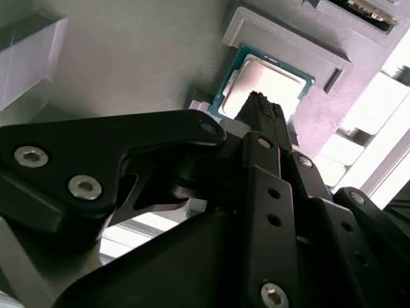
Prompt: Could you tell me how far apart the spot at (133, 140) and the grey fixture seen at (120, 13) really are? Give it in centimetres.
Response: 9.7

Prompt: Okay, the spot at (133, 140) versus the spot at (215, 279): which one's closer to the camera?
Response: spot at (215, 279)

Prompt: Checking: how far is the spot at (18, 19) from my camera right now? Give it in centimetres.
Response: 17.4

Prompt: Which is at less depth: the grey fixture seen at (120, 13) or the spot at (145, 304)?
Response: spot at (145, 304)

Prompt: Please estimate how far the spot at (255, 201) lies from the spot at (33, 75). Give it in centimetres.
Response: 12.9

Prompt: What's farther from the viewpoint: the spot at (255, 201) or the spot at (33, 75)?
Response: spot at (33, 75)

